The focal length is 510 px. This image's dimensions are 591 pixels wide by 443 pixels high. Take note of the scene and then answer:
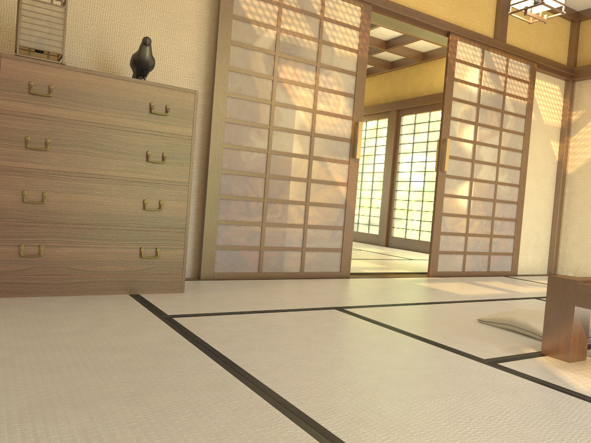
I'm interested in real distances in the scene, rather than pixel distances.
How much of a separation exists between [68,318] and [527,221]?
4.96 metres

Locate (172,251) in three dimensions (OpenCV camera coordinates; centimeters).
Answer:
(-71, 18, 297)

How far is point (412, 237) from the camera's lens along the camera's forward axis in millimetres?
7925

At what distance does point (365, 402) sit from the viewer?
1525 millimetres

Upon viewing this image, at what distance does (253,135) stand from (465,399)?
256cm

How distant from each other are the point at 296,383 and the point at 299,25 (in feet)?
9.81

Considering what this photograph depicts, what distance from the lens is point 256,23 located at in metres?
3.67

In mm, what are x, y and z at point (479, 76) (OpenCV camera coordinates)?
(1785, -1405, 4953)

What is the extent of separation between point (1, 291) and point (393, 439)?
211 cm

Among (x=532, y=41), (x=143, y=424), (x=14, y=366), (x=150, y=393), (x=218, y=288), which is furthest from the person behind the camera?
(x=532, y=41)

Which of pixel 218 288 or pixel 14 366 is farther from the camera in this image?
pixel 218 288

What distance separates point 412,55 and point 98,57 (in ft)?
18.2

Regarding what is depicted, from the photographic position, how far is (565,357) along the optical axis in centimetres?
216

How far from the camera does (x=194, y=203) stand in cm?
363

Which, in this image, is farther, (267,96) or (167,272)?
(267,96)

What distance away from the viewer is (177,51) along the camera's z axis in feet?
11.5

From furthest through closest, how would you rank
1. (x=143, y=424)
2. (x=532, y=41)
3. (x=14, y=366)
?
(x=532, y=41) > (x=14, y=366) > (x=143, y=424)

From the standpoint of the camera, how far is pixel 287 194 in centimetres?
391

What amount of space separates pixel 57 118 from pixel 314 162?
6.45 ft

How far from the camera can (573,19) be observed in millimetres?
5756

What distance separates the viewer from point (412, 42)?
7397mm

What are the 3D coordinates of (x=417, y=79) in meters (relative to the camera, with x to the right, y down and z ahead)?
(1.90, -2.21, 7.97)

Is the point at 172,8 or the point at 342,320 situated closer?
the point at 342,320
